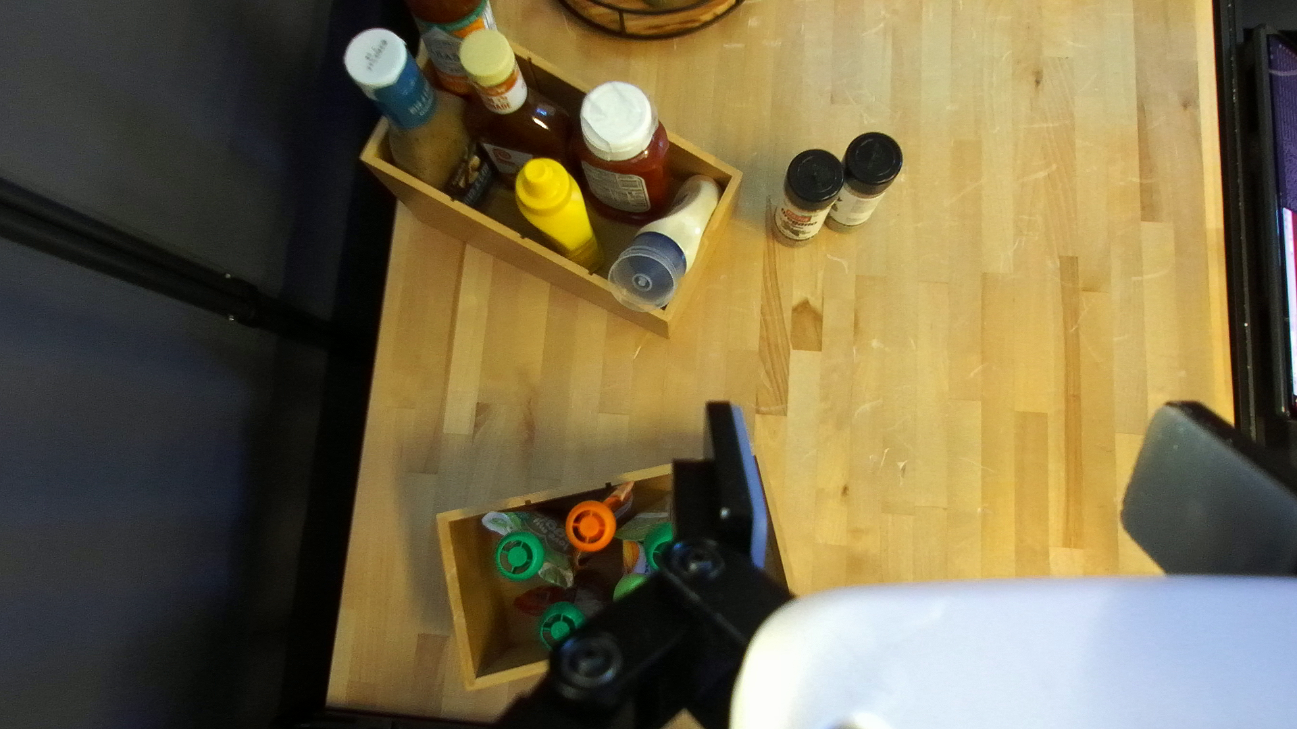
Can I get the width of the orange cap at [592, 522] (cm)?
3.2
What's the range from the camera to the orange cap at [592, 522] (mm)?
458
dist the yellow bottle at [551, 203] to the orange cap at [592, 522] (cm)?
23.4
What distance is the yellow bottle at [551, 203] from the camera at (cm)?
52.3
